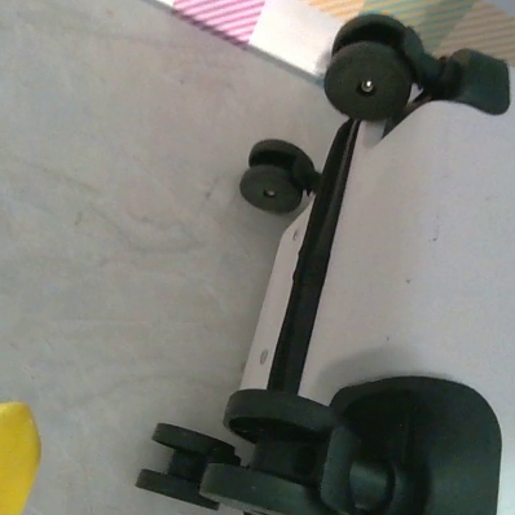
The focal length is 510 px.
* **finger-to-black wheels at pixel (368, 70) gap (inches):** 11
